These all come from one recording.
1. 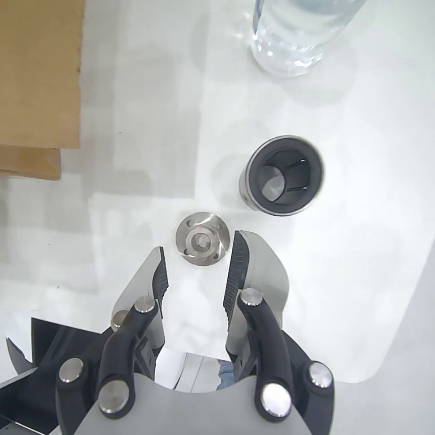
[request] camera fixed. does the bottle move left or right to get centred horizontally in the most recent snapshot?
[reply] left
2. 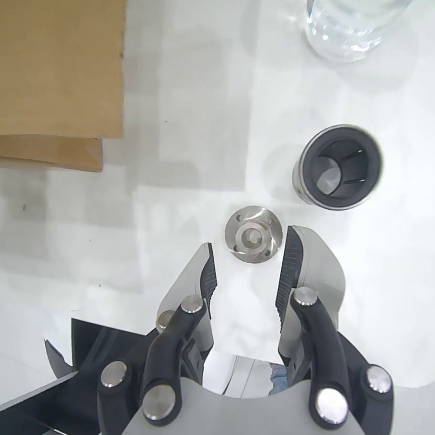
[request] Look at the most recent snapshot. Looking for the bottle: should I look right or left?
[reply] right
